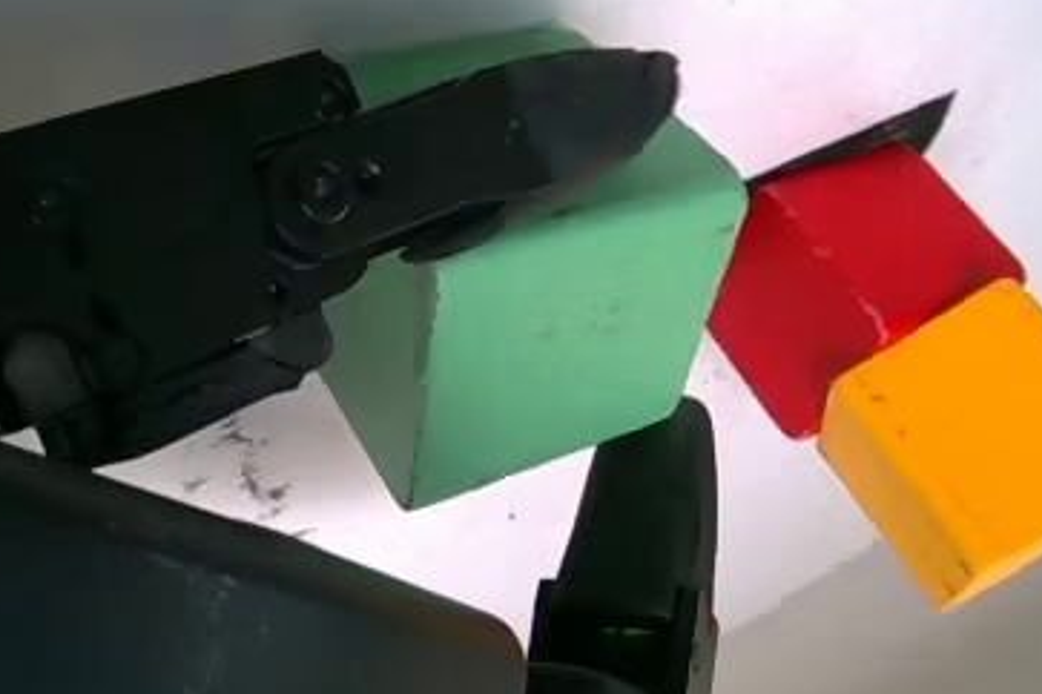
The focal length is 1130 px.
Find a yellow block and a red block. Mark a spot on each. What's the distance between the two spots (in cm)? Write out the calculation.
Yellow block: pixel (977, 440), depth ≈ 21.7 cm
Red block: pixel (862, 245), depth ≈ 24.0 cm
Difference across the image ≈ 4.2 cm
Depth difference = 24.0 − 21.7 = 2.3 cm
Total distance = √(difference across the image² + depth difference²) = √(4.2² + 2.3²) = 4.8 cm
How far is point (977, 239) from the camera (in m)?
0.245
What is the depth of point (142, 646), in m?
0.066
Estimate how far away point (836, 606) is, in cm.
77.3
